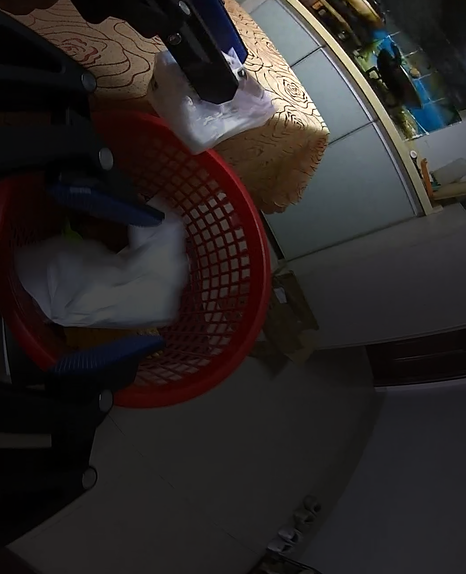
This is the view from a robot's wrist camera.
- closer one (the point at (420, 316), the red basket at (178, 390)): red basket at (178, 390)
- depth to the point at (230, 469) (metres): 0.91
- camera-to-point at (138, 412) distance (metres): 0.75
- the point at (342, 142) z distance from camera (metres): 0.86
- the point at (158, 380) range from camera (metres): 0.16
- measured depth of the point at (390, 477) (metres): 1.16
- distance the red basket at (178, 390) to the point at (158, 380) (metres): 0.02
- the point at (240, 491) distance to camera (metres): 0.91
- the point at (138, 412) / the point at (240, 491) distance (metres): 0.59
